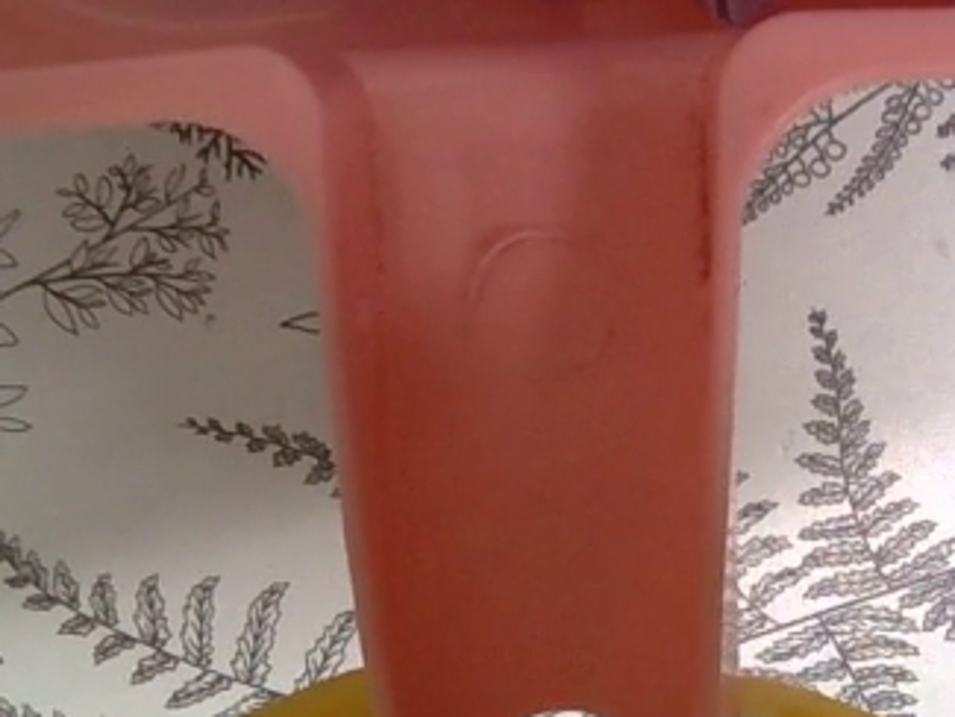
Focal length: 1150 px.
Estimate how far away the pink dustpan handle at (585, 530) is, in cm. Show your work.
True size ≈ 2.3 cm
Opposite edges: (351, 530), (721, 530)
Size in the image = 721 - 351 = 370 px
Distance from the camera = focal length * true size / size in the image = 1150 * 2.3 / 370 = 7.1 cm
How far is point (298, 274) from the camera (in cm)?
12.2
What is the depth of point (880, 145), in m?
0.116
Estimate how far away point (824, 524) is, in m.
0.126
